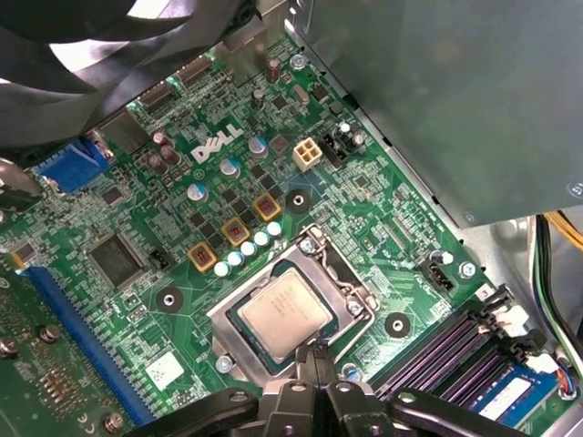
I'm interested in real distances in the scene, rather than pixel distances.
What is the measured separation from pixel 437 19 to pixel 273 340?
0.138 meters

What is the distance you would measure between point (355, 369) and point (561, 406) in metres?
0.102

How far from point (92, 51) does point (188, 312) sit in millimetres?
111

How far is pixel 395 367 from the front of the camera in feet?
0.551

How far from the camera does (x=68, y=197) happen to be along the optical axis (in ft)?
0.553

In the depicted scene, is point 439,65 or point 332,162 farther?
point 332,162

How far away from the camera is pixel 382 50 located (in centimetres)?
14.7

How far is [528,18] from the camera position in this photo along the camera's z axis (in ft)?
0.300

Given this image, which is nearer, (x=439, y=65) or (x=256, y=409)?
(x=256, y=409)

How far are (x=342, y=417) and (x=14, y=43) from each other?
0.126 metres

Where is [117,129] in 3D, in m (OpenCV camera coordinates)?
(-0.074, -0.039, 0.151)

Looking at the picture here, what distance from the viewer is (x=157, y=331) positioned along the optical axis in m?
0.163

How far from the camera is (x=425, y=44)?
125 mm

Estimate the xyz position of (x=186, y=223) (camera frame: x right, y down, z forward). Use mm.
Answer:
(-50, 0, 171)

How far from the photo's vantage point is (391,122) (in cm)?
17.8

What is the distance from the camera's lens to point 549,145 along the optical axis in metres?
0.111

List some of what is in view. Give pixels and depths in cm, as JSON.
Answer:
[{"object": "green motherboard", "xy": [363, 209], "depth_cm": 17.8}, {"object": "cpu", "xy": [284, 313], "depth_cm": 16.2}, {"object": "silver-framed socket", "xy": [354, 289], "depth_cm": 16.8}, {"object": "grey metal power supply box", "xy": [437, 101], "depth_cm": 14.0}]

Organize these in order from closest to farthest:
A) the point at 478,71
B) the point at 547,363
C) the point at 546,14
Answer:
the point at 546,14 < the point at 478,71 < the point at 547,363
